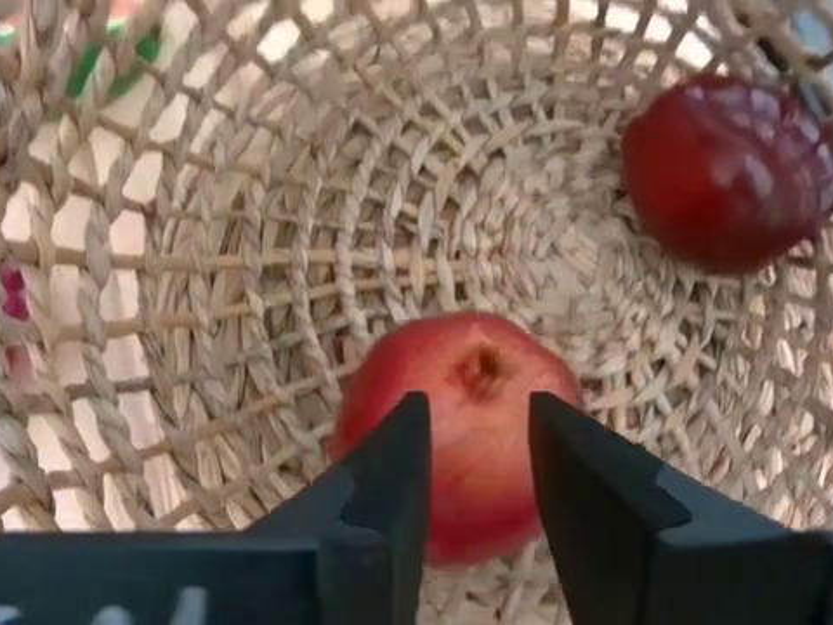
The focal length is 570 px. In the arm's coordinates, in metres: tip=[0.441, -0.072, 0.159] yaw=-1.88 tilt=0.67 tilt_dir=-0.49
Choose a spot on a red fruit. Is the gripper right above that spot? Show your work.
Red fruit: at (736, 172)
Spot straight below the gripper: (476, 421)
Offset right in the picture ~ 0.123 m
Offset up in the picture ~ 0.109 m
Picture right, in the arm's axes = (cos(yaw), sin(yaw)) = (cos(-1.88), sin(-1.88)) = (-0.304, -0.953)
Picture up, in the arm's axes = (-sin(yaw), cos(yaw)) = (0.953, -0.304)
Move = offset right * picture right + offset up * picture up = 0.123 * (-0.304, -0.953) + 0.109 * (0.953, -0.304) = (0.066, -0.150) m
Goal = tip + move = (0.441, -0.072) + (0.066, -0.150) = (0.507, -0.222) m
Length of the move = sqrt(0.066**2 + (-0.150)**2) = 0.164 m
Lined up (within 0.02 m)? 0.164 >= 0.02, so no
